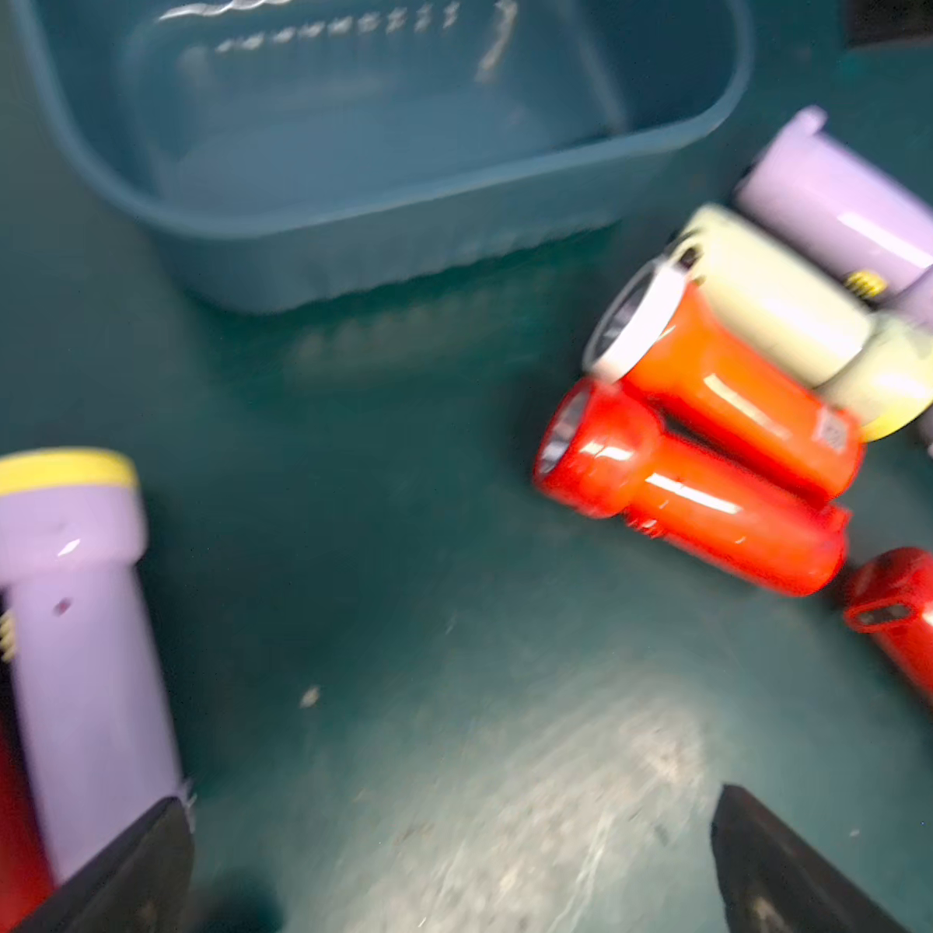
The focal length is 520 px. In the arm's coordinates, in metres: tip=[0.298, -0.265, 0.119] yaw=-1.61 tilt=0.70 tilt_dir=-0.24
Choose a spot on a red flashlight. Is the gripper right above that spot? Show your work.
Red flashlight: pixel (609, 464)
Spot straight below the gripper: (403, 690)
Offset right in the image ≈ 0.068 m
Offset up in the image ≈ 0.075 m
Image right, in the arm's axes = (cos(yaw), sin(yaw)) = (cos(-1.61), sin(-1.61)) = (-0.039, -0.999)
Image up, in the arm's axes = (-sin(yaw), cos(yaw)) = (0.999, -0.039)
Move = offset right * image right + offset up * image up = 0.068 * (-0.039, -0.999) + 0.075 * (0.999, -0.039) = (0.072, -0.071) m
Target = tip + move = (0.298, -0.265) + (0.072, -0.071) = (0.370, -0.336) m
Distance to move = sqrt(0.072^2 + (-0.071)^2) = 0.101 m
Lined up (within 0.02 m)? 0.101 >= 0.02, so no
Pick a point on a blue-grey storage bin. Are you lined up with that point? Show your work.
Blue-grey storage bin: pixel (330, 147)
Spot straight below the gripper: (403, 690)
Offset right in the image ≈ -0.037 m
Offset up in the image ≈ 0.214 m
Image right, in the arm's axes = (cos(yaw), sin(yaw)) = (cos(-1.61), sin(-1.61)) = (-0.039, -0.999)
Image up, in the arm's axes = (-sin(yaw), cos(yaw)) = (0.999, -0.039)
Move = offset right * image right + offset up * image up = -0.037 * (-0.039, -0.999) + 0.214 * (0.999, -0.039) = (0.215, 0.029) m
Target = tip + move = (0.298, -0.265) + (0.215, 0.029) = (0.513, -0.236) m
Distance to move = sqrt(0.215^2 + 0.029^2) = 0.217 m
Lined up (within 0.02 m)? 0.217 >= 0.02, so no
